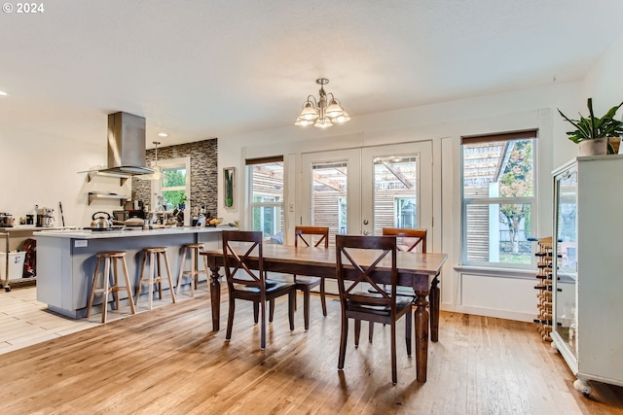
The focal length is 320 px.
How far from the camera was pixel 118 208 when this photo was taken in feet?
22.0

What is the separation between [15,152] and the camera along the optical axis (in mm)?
5184

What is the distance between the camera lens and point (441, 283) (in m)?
3.80

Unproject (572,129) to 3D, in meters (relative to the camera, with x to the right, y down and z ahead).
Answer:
(2.67, -0.79, 3.26)

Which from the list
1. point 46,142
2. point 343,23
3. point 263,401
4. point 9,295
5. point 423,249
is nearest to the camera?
point 263,401

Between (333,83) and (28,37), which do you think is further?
(333,83)

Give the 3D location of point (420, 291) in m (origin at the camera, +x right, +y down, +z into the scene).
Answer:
(0.71, 0.55, 2.10)

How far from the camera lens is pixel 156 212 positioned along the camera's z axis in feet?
20.4

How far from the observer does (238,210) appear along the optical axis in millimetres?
5453

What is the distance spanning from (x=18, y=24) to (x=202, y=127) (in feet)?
9.53

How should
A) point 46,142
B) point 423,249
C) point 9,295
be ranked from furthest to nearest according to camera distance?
point 46,142
point 9,295
point 423,249

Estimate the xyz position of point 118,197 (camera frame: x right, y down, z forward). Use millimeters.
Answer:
(-3946, -199, 6531)

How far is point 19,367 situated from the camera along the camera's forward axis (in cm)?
231

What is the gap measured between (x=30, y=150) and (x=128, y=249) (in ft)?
10.7

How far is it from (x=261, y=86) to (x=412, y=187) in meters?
2.19

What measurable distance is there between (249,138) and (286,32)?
316 cm

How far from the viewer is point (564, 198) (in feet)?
8.05

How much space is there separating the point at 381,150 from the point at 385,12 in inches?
87.6

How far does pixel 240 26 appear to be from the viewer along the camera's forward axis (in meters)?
2.29

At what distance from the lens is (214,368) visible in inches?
90.9

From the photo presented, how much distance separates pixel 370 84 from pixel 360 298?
88.1 inches

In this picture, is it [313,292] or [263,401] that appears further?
[313,292]
